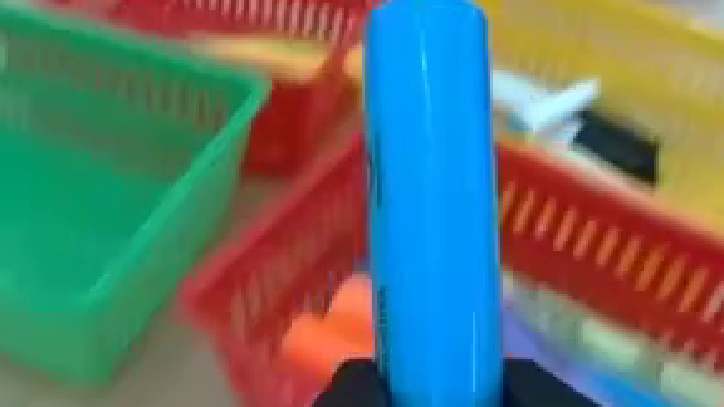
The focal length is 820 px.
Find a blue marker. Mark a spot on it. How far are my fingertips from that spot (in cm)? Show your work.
Where the fingertips would meet: pixel (434, 391), depth ≈ 11.0 cm
Blue marker: pixel (436, 267), depth ≈ 8.9 cm
Ahead = object depth − fingertip depth = 8.9 − 11.0 = -2.1 cm
Right of the fingertips ≈ -0.2 cm
Down from the fingertips ≈ -1.7 cm
Straight-line distance = √(ahead² + right² + down²) = √((-2.1)² + (-0.2)² + (-1.7)²) = 2.7 cm
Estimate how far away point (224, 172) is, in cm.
26.1
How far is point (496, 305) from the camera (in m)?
0.092
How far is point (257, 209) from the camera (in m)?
0.299
